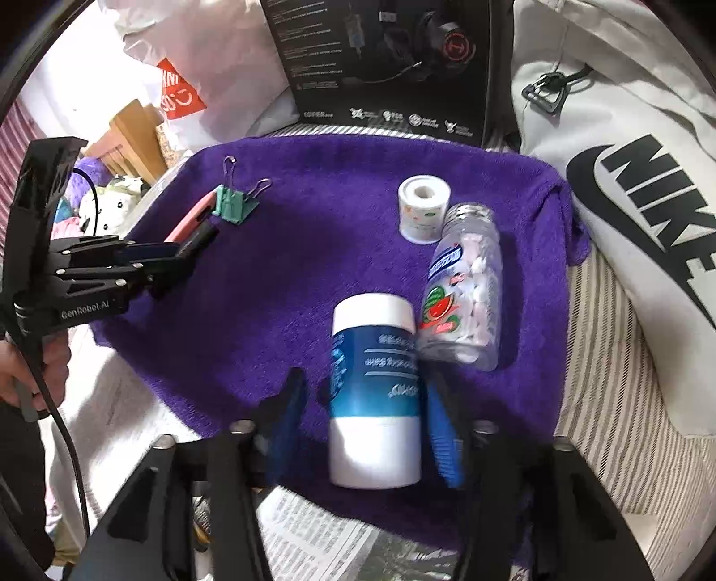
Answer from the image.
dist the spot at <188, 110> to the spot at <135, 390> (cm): 29.0
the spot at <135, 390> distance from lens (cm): 15.2
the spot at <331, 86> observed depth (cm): 21.3
